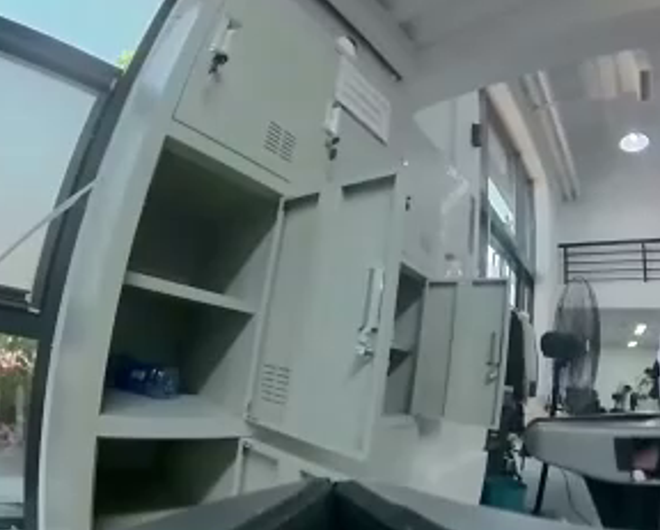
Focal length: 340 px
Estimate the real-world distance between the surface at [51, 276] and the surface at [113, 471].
590 mm.
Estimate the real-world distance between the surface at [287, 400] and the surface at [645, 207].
7434 mm.
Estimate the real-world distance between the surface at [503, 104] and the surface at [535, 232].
2369 mm.
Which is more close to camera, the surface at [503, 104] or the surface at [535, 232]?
The surface at [503, 104].
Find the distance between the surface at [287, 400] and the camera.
506 mm.
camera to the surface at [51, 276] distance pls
864 mm.
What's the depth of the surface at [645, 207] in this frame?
5023 mm.
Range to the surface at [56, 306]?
865 mm.
